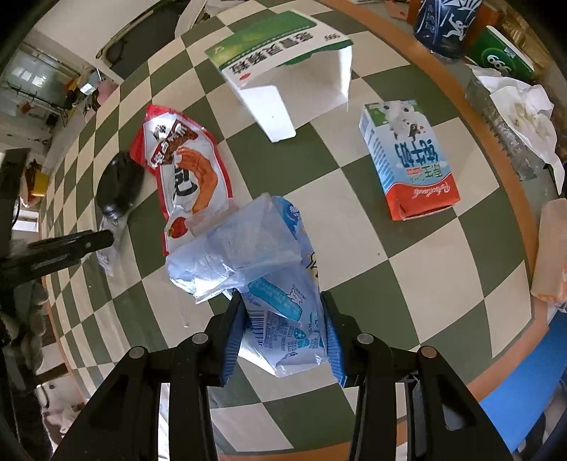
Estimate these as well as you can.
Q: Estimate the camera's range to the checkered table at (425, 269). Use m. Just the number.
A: 0.138
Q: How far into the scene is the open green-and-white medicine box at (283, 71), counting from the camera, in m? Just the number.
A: 0.099
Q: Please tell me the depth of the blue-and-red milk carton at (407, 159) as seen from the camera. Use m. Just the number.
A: 0.117
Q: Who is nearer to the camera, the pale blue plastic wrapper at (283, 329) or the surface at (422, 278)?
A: pale blue plastic wrapper at (283, 329)
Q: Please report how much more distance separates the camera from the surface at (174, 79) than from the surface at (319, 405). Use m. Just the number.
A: 0.064
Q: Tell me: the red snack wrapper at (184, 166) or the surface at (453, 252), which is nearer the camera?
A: surface at (453, 252)
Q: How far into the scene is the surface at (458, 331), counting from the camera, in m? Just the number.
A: 0.126
